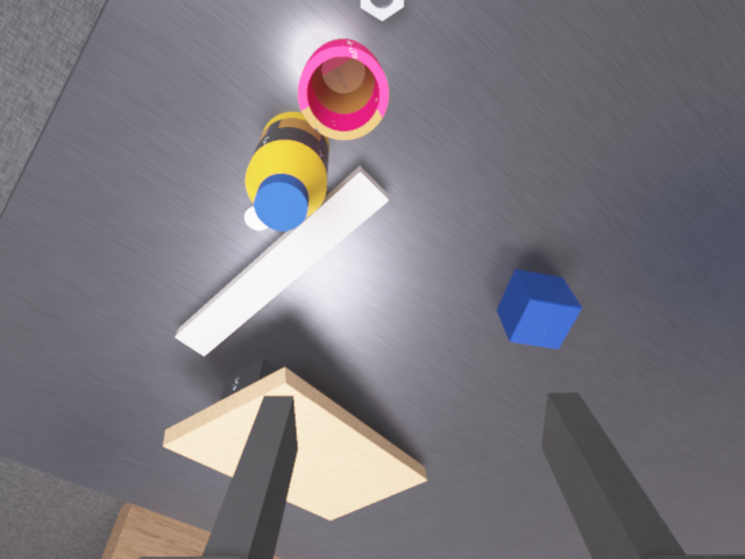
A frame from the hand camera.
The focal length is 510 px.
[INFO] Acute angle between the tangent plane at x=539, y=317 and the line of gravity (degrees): 90 degrees
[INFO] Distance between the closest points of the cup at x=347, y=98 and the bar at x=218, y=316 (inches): 1.9in
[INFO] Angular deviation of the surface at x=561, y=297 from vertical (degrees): 0 degrees
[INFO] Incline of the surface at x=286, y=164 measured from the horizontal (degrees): 60 degrees
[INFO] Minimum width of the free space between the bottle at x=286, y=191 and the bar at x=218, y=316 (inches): 0.7in
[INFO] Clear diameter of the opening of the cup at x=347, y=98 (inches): 1.6in
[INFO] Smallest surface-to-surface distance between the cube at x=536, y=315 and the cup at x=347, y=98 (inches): 7.5in
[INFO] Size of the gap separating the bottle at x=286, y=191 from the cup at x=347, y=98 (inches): 0.6in
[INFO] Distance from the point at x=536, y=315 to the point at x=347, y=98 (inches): 8.7in
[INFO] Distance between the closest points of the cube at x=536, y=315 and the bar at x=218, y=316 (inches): 5.2in
